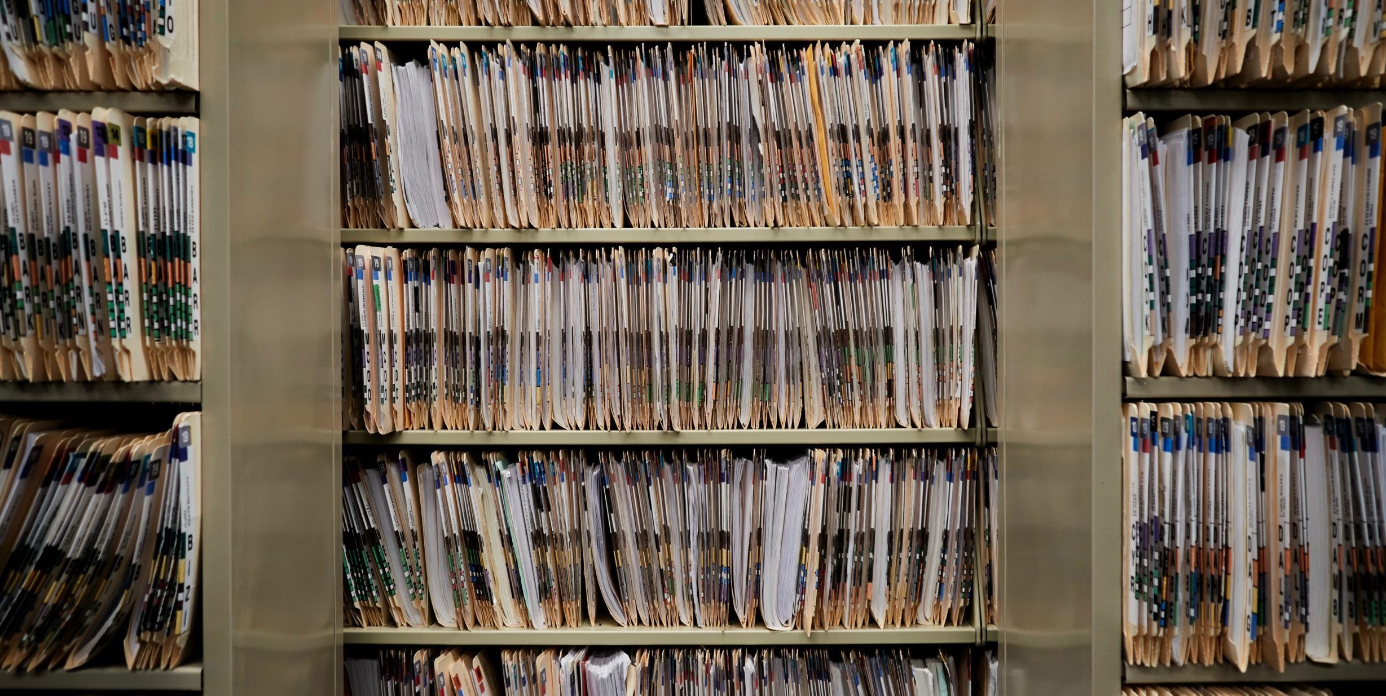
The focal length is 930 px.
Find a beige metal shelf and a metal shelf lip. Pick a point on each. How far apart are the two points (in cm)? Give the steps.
Beige metal shelf: at (647, 35), depth ≈ 129.8 cm
Metal shelf lip: at (646, 237), depth ≈ 130.8 cm
Gap across the image ≈ 28.0 cm
Depth gap = 130.8 - 129.8 = 1.0 cm
Straight-line distance = √(gap across the image² + depth gap²) = √(28.0² + 1.0²) = 28.0 cm
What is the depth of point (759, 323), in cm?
132.1
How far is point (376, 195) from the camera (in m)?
1.315
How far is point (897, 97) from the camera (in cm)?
130.5
